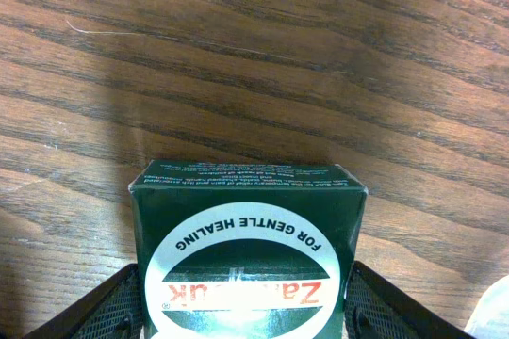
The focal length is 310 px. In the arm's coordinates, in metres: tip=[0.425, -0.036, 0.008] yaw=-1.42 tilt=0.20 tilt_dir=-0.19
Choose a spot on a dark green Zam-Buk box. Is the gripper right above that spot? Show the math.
Dark green Zam-Buk box: at (247, 227)
Where the gripper would land: (235, 278)
Offset right in the image ≈ 0.002 m
Offset up in the image ≈ 0.022 m
Image right, in the arm's axes = (cos(yaw), sin(yaw)) = (cos(-1.42), sin(-1.42)) = (0.150, -0.989)
Image up, in the arm's axes = (-sin(yaw), cos(yaw)) = (0.989, 0.150)
Move = offset right · image right + offset up · image up = 0.002 · (0.150, -0.989) + 0.022 · (0.989, 0.150) = (0.022, 0.001) m
New position = tip + move = (0.425, -0.036) + (0.022, 0.001) = (0.447, -0.035) m
Length of the move = √(0.022² + 0.001²) = 0.022 m
Lined up (within 0.02 m)? 0.022 ≥ 0.02, so no
